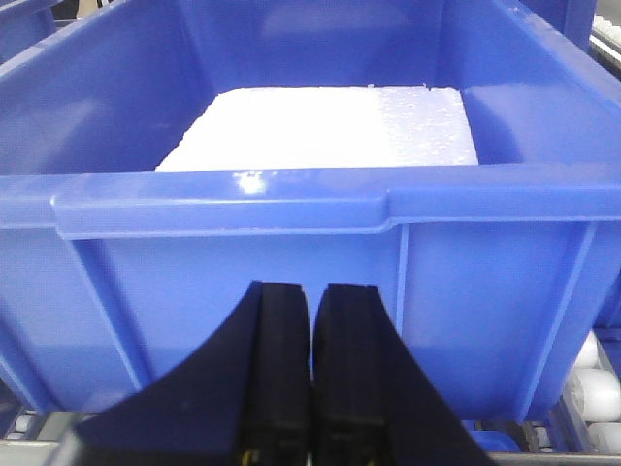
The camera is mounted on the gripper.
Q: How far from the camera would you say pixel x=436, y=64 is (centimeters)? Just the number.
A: 54.6
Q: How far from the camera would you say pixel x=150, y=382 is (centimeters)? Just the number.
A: 26.6
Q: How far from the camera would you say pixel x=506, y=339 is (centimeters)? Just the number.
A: 22.1
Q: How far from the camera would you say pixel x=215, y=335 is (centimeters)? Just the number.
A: 9.1
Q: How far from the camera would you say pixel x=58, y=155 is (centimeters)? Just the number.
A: 29.8
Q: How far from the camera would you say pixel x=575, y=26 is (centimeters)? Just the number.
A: 49.0
